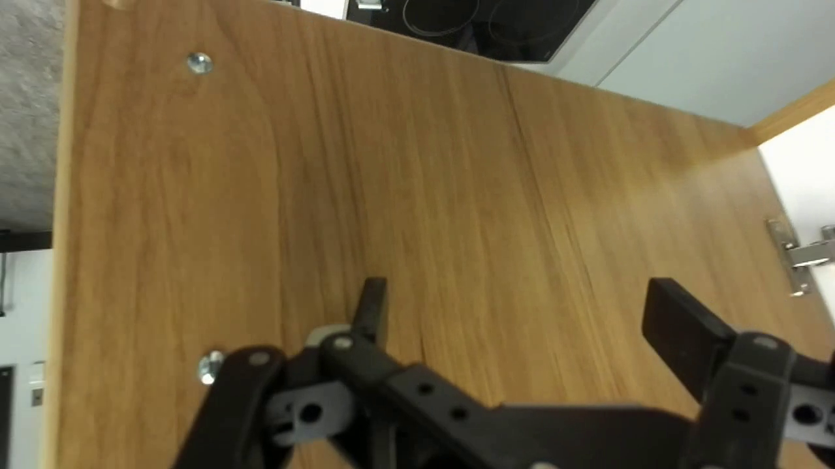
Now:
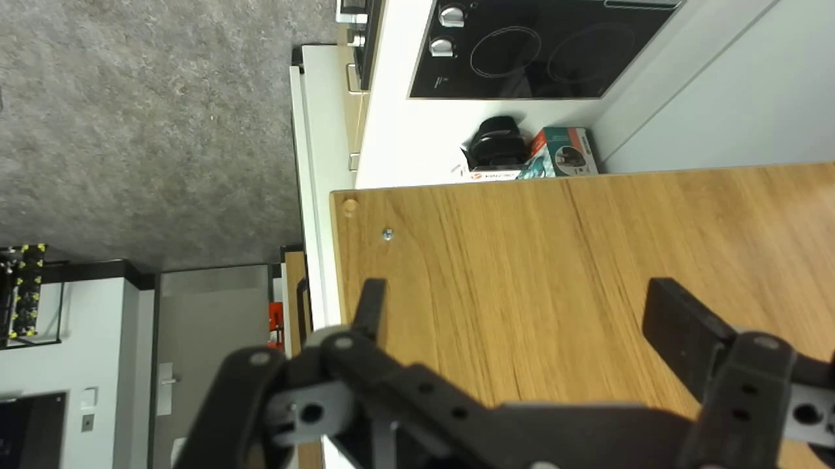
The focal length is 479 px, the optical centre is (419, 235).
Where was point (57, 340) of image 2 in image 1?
[2, 313]
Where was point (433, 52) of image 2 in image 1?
[360, 4]
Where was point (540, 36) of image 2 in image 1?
out of view
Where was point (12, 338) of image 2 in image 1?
out of view
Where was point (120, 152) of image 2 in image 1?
[55, 113]
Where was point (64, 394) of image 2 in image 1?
[11, 368]
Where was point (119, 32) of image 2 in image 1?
out of view
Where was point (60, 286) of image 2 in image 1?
[2, 256]
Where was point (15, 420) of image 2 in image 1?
out of view
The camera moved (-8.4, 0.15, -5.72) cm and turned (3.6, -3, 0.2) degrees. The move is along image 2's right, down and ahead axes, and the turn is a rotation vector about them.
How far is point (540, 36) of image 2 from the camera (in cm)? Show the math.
Same point in image 1: out of view, so can't triangulate
Depth ≈ 98.8 cm
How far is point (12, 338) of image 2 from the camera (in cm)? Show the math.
Same point in image 1: out of view, so can't triangulate
Depth ≈ 328.0 cm
